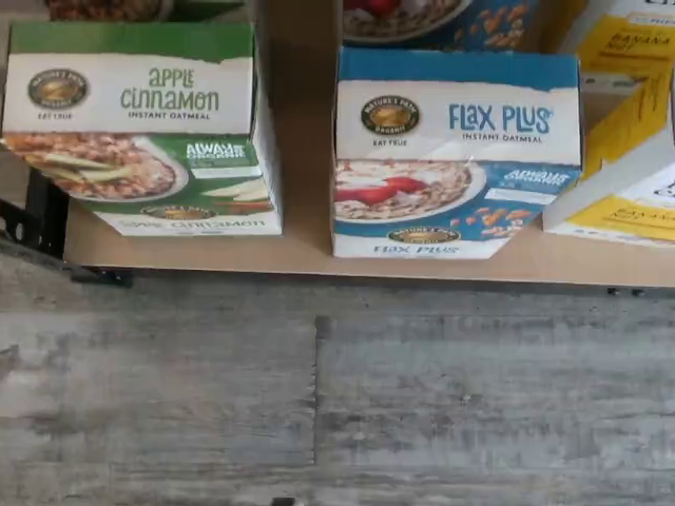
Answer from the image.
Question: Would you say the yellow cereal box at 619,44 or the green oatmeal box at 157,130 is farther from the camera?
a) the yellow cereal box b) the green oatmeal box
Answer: a

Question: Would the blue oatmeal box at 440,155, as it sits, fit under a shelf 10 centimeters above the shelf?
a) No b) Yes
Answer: a

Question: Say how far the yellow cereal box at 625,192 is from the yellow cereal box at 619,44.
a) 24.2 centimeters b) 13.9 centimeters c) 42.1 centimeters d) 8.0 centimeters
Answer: b

